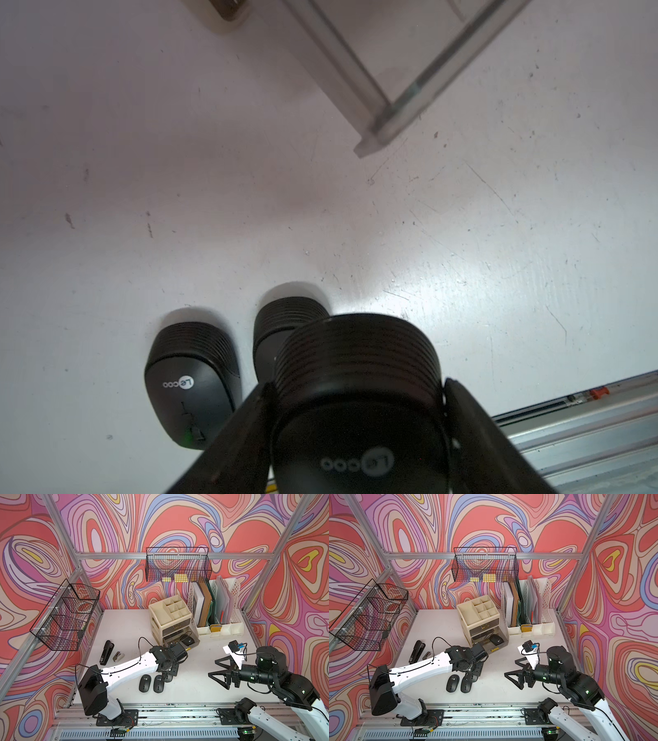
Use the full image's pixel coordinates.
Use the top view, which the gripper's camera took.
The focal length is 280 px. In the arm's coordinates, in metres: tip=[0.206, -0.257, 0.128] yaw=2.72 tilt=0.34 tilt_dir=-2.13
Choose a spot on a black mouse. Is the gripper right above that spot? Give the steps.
Black mouse: pixel (358, 427)
Where the gripper would land: (357, 398)
Gap right in the picture ≈ 0.000 m
Gap up in the picture ≈ 0.003 m
Picture right, in the arm's axes = (cos(yaw), sin(yaw)) = (cos(2.72), sin(2.72)) = (-0.912, 0.409)
Picture up, in the arm's axes = (-sin(yaw), cos(yaw)) = (-0.409, -0.912)
Move = gap right * picture right + gap up * picture up = 0.000 * (-0.912, 0.409) + 0.003 * (-0.409, -0.912) = (-0.001, -0.003) m
Target = tip + move = (0.206, -0.257) + (-0.001, -0.003) = (0.205, -0.260) m
Length of the move = sqrt((-0.001)^2 + (-0.003)^2) = 0.003 m
Lined up (within 0.02 m)? 0.003 < 0.02, so yes
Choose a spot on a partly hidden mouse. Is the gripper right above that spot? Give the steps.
Partly hidden mouse: pixel (286, 320)
Where the gripper would land: (357, 398)
Gap right in the picture ≈ -0.043 m
Gap up in the picture ≈ -0.011 m, after correcting for the viewing angle (in raw pixels, the point is above the landing spot)
Picture right, in the arm's axes = (cos(yaw), sin(yaw)) = (cos(2.72), sin(2.72)) = (-0.912, 0.409)
Picture up, in the arm's axes = (-sin(yaw), cos(yaw)) = (-0.409, -0.912)
Move = gap right * picture right + gap up * picture up = -0.043 * (-0.912, 0.409) + (-0.011) * (-0.409, -0.912) = (0.044, -0.008) m
Target = tip + move = (0.206, -0.257) + (0.044, -0.008) = (0.250, -0.265) m
Length of the move = sqrt(0.044^2 + (-0.008)^2) = 0.045 m
Lined up (within 0.02 m)? 0.045 >= 0.02, so no
